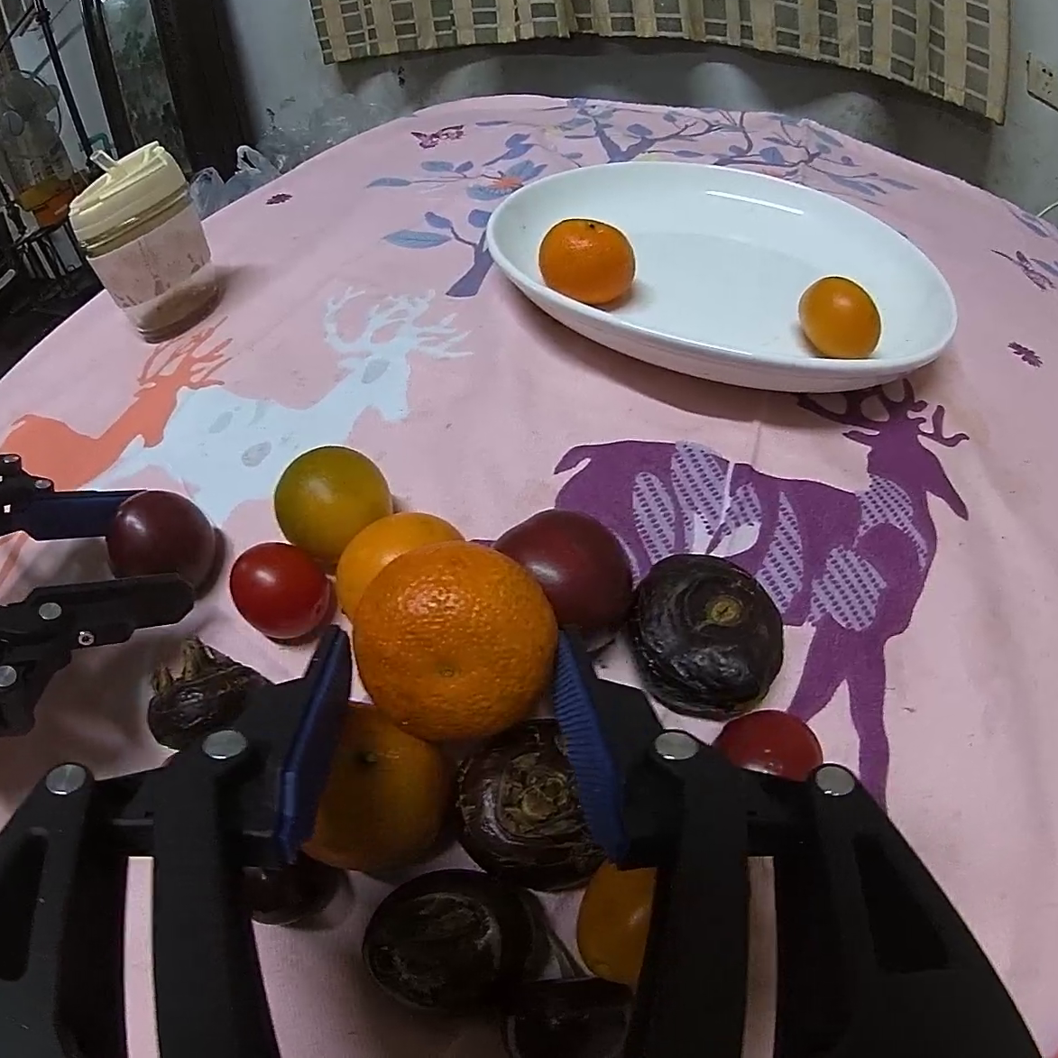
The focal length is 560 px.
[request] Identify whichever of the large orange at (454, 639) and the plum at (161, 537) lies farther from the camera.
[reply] The more distant is the plum.
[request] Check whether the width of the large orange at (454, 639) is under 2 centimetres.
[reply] Nope
